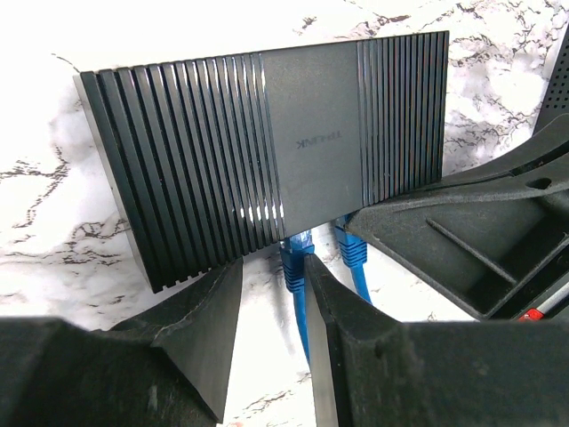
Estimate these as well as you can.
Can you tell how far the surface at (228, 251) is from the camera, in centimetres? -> 11.8 cm.
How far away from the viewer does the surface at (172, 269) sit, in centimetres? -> 11.2 cm.
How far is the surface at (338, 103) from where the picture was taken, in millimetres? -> 124 mm.
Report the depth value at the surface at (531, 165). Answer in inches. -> 6.3 in.
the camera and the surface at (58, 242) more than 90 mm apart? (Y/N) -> Y.
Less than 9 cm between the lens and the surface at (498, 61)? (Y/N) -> N.
